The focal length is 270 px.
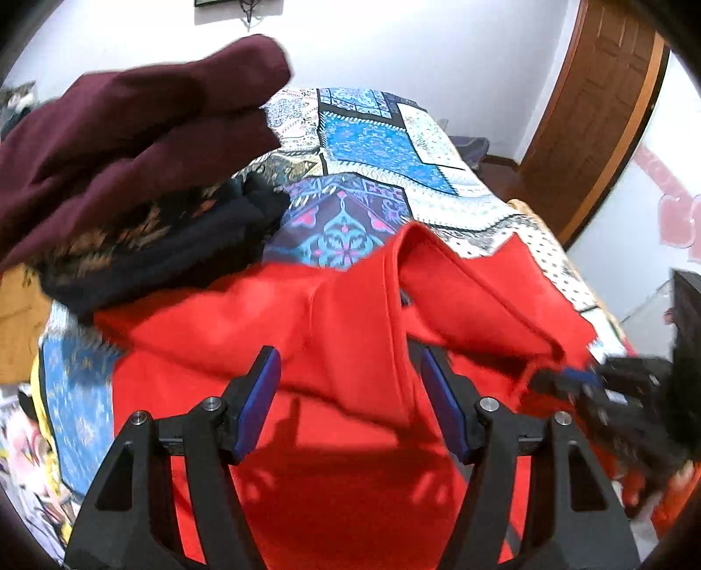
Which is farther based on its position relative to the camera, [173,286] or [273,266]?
[273,266]

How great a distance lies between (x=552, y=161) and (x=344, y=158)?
1.819 meters

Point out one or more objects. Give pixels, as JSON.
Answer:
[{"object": "jacket", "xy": [342, 482]}, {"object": "wooden door", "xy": [604, 109]}]

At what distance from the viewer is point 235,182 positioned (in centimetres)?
19.6

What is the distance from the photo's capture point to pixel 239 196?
202mm

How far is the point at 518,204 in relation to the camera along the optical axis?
1.390 feet

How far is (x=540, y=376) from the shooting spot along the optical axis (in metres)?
0.148

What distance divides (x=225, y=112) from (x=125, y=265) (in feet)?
0.449

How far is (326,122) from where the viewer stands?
50.3 centimetres

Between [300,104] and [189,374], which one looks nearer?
[189,374]

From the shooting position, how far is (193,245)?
0.190 m

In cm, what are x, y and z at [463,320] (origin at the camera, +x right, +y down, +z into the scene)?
(8.2, 2.6, 18.4)

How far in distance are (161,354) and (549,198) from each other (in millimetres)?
2132

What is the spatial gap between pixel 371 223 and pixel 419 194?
13.2 cm

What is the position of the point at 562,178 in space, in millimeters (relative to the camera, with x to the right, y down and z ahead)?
(1443, -725, 1311)

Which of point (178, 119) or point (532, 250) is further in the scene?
point (532, 250)

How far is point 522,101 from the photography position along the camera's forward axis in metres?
1.289

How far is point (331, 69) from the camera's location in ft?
3.251
